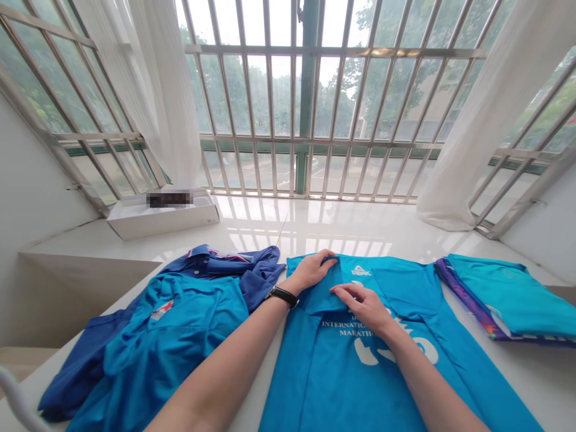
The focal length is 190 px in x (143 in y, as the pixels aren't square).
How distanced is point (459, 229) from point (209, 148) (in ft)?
4.53

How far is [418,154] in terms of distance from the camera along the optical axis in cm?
92.7

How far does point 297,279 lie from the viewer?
376mm

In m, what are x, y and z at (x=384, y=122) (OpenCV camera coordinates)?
(0.469, -0.602, 0.857)

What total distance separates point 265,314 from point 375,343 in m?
0.21

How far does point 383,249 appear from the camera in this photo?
1.36m

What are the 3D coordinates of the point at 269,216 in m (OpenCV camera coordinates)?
(-0.126, 0.006, 1.340)

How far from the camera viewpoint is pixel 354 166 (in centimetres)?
98.9

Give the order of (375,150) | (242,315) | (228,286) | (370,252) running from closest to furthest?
(242,315) < (228,286) < (375,150) < (370,252)

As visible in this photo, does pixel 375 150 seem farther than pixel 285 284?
Yes

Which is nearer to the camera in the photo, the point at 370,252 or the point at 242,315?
the point at 242,315

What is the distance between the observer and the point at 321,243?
1.42m

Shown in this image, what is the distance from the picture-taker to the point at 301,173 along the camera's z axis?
1.10 meters

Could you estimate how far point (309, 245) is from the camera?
1452 millimetres

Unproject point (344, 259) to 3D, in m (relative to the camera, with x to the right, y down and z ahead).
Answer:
(0.165, 0.165, 0.524)

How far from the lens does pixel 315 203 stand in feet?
3.86

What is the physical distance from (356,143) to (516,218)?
0.77 meters

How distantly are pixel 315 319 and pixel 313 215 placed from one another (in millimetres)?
946

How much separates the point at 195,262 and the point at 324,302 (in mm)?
345

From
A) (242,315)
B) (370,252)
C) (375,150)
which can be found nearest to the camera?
(242,315)

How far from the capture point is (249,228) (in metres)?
1.50

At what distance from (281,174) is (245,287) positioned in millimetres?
2432
